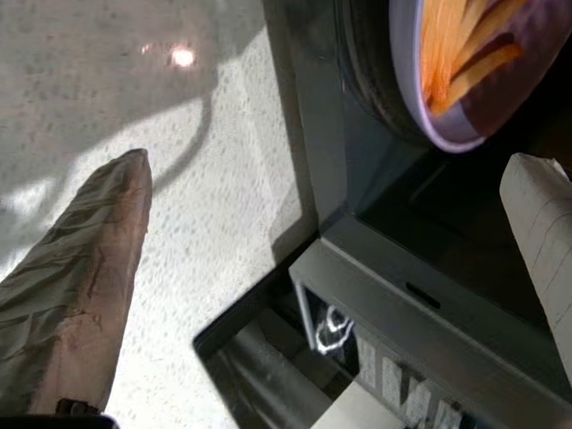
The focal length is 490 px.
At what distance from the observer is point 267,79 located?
26.3 centimetres

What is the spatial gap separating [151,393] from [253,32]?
0.242 meters

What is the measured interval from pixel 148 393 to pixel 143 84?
8.39 inches

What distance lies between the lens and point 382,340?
282mm

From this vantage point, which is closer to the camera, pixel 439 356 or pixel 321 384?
pixel 439 356

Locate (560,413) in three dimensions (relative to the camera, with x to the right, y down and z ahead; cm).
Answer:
(12.8, 9.3, 23.1)

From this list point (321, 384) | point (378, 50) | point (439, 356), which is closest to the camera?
point (378, 50)

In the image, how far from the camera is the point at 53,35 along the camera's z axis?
0.182 meters

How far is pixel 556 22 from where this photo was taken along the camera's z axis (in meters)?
0.269

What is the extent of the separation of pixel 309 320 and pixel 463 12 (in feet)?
0.720

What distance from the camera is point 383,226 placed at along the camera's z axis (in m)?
0.276

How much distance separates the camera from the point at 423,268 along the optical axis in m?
0.263

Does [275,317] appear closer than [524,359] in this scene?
No

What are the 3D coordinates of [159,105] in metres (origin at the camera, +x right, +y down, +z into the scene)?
(-0.060, -0.051, 0.229)

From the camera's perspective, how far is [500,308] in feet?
0.776

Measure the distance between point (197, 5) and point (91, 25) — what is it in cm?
4.8

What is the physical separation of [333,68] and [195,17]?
0.217 feet

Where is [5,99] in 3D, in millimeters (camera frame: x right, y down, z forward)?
(-105, -43, 182)

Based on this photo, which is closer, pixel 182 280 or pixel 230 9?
pixel 230 9

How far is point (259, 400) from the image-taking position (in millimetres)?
451

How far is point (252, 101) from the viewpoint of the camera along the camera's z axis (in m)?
0.265

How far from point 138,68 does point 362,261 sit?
171 millimetres

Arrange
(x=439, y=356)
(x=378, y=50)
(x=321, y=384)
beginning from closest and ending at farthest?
(x=378, y=50), (x=439, y=356), (x=321, y=384)
